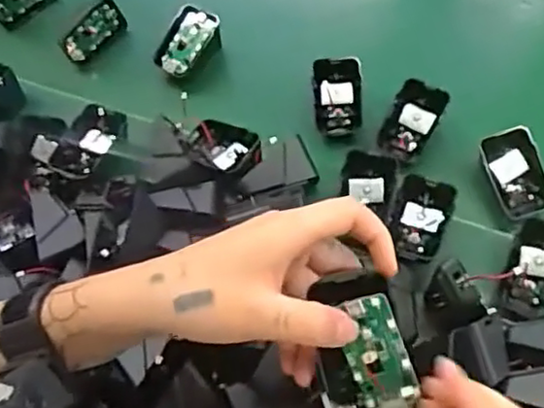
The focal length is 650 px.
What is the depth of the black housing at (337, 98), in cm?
57.6
